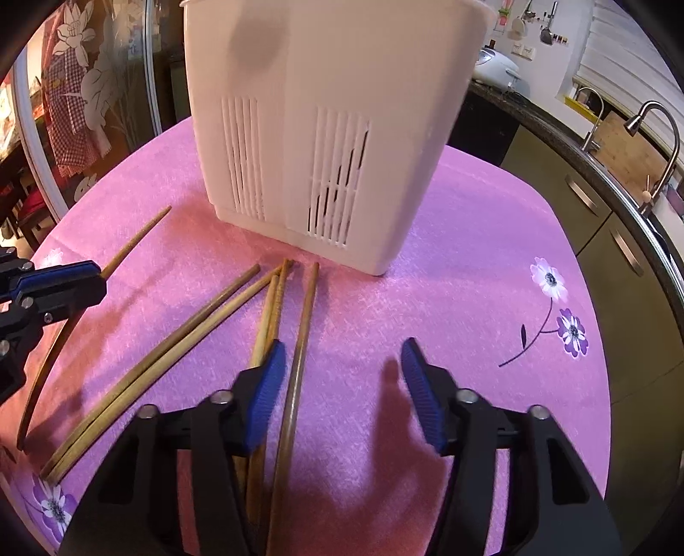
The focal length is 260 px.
The distance from the camera to point (x=387, y=357) is 13.6 cm.
The camera sees point (x=307, y=499) at a depth of 8.8 cm.
Between point (x=456, y=242) and point (x=152, y=397), the greater distance from the camera belongs to point (x=456, y=242).
